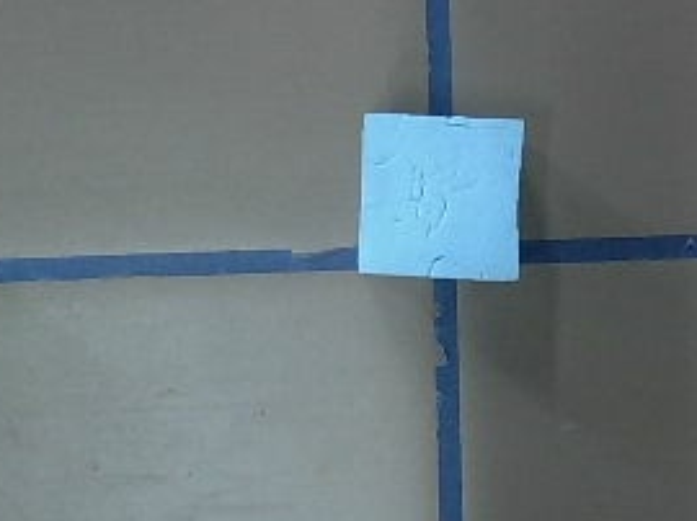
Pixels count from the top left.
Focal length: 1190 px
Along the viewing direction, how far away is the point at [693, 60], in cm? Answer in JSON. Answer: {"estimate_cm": 48.8}
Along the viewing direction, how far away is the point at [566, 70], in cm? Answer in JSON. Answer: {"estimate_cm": 49.1}
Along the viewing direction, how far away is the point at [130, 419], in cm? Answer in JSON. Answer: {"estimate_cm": 50.7}
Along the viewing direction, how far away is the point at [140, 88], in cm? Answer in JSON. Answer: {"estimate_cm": 50.0}
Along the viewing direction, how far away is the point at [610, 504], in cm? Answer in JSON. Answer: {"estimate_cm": 49.9}
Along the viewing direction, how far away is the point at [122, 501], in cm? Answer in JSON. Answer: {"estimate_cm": 50.9}
